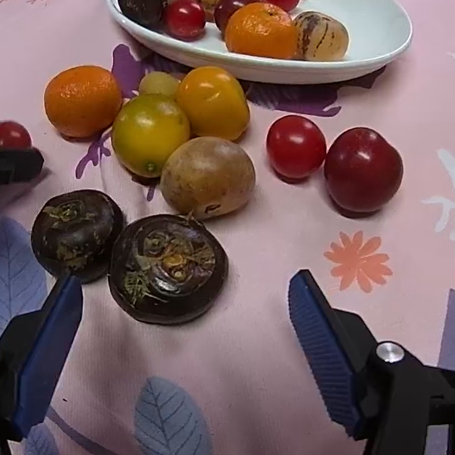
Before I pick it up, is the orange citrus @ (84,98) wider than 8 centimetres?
no

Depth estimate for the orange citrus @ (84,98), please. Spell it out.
twenty centimetres

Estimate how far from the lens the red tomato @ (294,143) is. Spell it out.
eighteen centimetres

